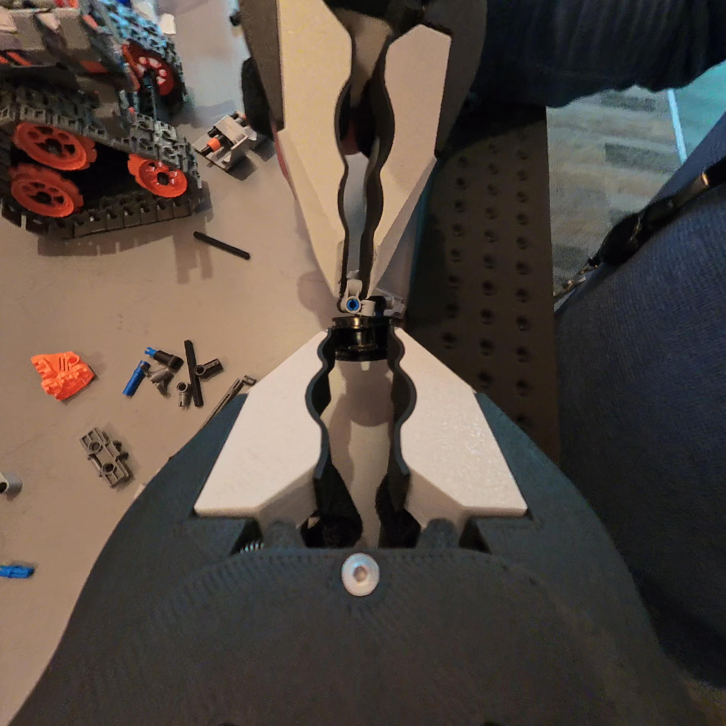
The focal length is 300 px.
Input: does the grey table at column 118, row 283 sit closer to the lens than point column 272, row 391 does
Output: No
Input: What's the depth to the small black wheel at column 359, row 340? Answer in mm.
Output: 138 mm
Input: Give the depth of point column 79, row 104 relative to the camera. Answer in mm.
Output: 181 mm
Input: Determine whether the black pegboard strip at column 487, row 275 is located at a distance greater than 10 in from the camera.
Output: No
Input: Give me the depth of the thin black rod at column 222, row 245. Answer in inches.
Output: 9.0 in
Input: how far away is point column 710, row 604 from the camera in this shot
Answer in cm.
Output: 14.4 cm
